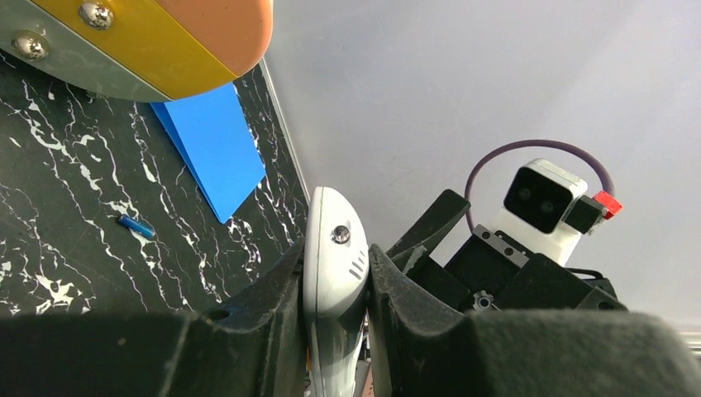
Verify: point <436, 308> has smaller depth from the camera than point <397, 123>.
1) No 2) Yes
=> 2
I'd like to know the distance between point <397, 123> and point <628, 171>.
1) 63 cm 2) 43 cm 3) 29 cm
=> 2
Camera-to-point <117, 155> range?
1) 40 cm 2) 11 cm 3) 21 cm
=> 1
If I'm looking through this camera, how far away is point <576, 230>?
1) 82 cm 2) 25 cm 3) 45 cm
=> 2
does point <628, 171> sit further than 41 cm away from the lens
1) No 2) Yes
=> 2
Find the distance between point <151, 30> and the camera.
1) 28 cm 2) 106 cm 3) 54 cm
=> 1
